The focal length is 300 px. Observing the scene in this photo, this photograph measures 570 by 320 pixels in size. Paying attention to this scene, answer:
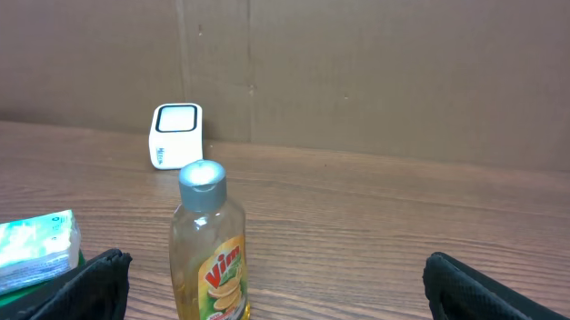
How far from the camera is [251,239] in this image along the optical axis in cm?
37.3

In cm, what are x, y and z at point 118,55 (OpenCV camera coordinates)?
(-35.5, -22.3, 62.2)

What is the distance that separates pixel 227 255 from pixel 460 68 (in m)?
0.528

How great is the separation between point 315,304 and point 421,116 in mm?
429

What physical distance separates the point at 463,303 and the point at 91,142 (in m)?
0.723

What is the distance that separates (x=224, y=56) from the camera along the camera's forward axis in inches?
23.05

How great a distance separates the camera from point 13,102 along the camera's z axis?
0.722 meters

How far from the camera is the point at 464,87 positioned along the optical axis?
0.536 meters

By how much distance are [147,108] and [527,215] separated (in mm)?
739

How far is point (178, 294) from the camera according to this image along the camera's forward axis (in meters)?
0.220

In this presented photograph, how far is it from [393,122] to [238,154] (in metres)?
0.316

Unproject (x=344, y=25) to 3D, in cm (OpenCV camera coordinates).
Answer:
(10.6, -24.1, 52.6)

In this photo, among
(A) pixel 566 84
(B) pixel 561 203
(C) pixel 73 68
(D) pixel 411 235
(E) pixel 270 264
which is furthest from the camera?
(C) pixel 73 68

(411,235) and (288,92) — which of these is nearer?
(411,235)

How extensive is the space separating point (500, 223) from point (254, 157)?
0.417m

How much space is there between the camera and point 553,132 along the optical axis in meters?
0.544

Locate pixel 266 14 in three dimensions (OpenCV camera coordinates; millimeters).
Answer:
(-33, -269, 539)

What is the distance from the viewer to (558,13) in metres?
0.469

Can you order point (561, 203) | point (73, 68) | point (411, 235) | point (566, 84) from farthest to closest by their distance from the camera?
point (73, 68), point (566, 84), point (561, 203), point (411, 235)

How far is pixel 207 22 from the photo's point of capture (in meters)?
0.562

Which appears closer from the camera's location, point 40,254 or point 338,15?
point 40,254

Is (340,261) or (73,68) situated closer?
(340,261)

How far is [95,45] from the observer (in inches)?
24.47
